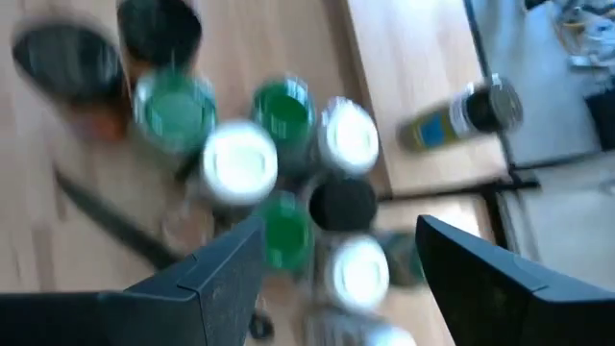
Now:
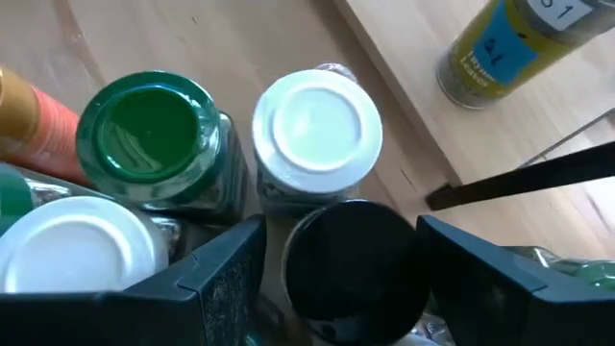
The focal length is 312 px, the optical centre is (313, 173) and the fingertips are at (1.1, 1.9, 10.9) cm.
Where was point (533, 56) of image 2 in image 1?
[446, 137]
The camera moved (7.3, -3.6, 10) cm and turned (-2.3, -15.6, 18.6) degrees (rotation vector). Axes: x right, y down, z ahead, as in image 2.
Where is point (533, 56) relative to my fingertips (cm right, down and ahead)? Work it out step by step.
Match in image 1: (446, 137)
Lens distortion: small
Without the rotation = (446, 137) rotated by (2.3, 15.6, -18.6) degrees = (537, 54)
Shift in x = 537 - 533 = 4 px, too small to triangulate
Depth ≈ 13.4 cm
Right of the camera ≈ 9.6 cm
Down from the camera ≈ -5.1 cm
From the fingertips = (right, down, depth) - fingertips = (9.6, -5.1, 13.4) - (1.1, 1.9, 10.9) = (8.5, -7.0, 2.5) cm
Between the fingers? no
